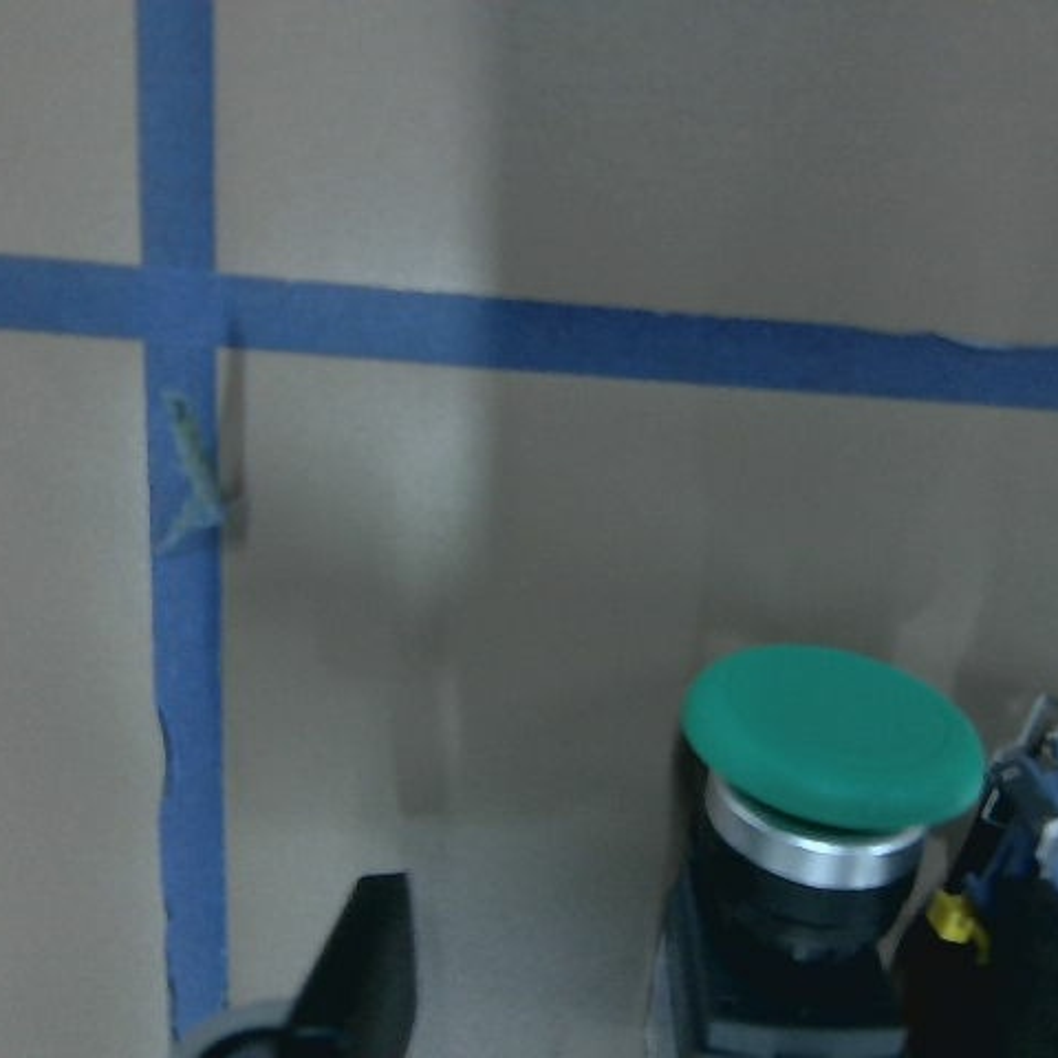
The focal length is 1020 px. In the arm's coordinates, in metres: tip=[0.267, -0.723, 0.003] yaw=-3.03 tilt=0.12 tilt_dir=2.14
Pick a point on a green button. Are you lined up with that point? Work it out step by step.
Green button: pixel (832, 737)
Spot straight below the gripper: (693, 899)
Gap right in the image ~ 0.016 m
Gap up in the image ~ 0.036 m
Image right, in the arm's axes = (cos(yaw), sin(yaw)) = (cos(-3.03), sin(-3.03)) = (-0.994, -0.111)
Image up, in the arm's axes = (-sin(yaw), cos(yaw)) = (0.111, -0.994)
Move = gap right * image right + gap up * image up = 0.016 * (-0.994, -0.111) + 0.036 * (0.111, -0.994) = (-0.012, -0.038) m
Goal = tip + move = (0.267, -0.723) + (-0.012, -0.038) = (0.255, -0.761) m
Distance to move = sqrt((-0.012)**2 + (-0.038)**2) = 0.040 m
Lined up (within 0.02 m)? 0.040 >= 0.02, so no
